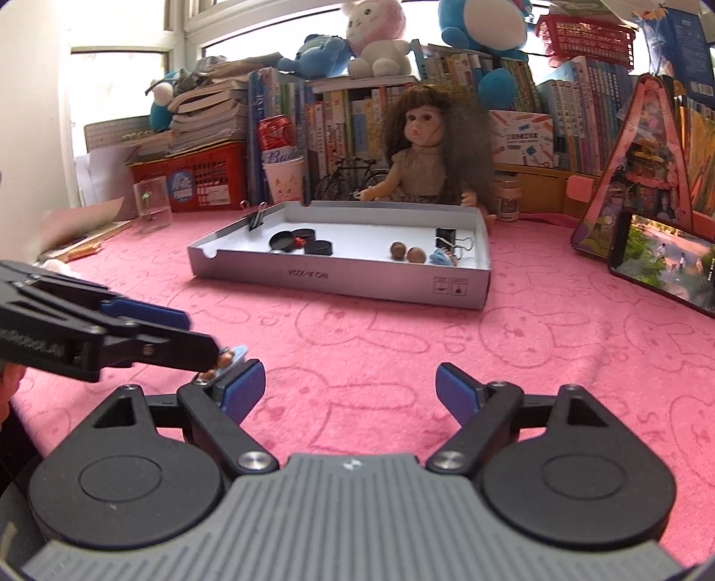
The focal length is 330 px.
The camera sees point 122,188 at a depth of 71.8 centimeters.
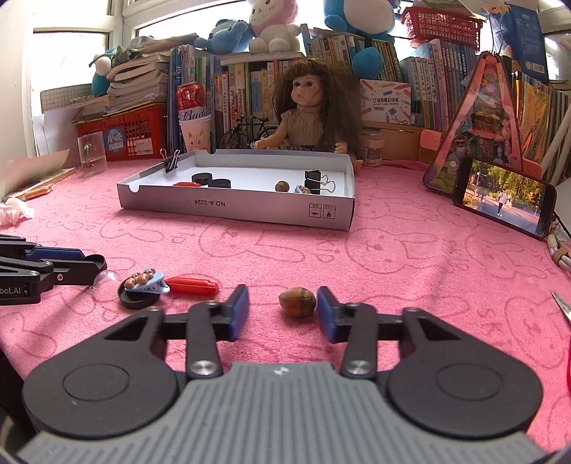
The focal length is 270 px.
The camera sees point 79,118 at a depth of 64.5 centimeters.
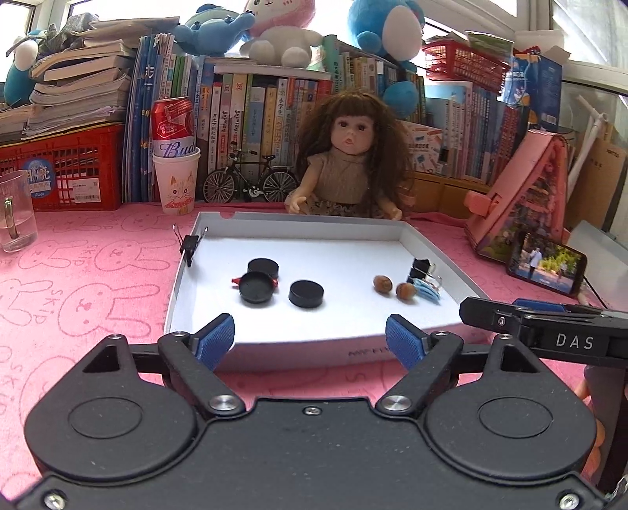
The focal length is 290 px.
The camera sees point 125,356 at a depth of 7.3 centimeters.
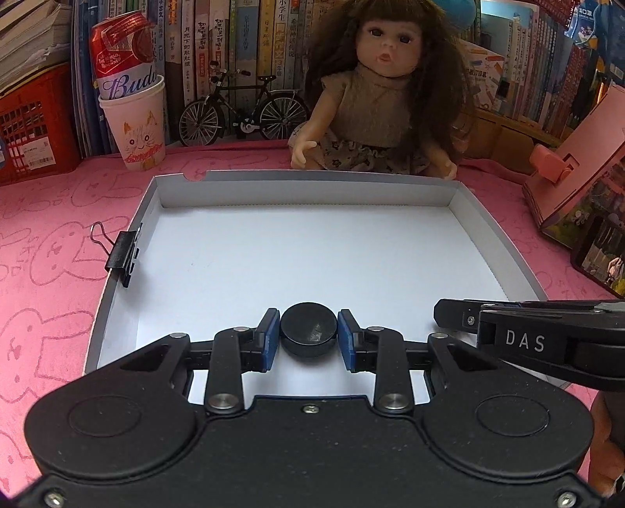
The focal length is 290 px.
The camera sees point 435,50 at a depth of 21.9 centimeters.
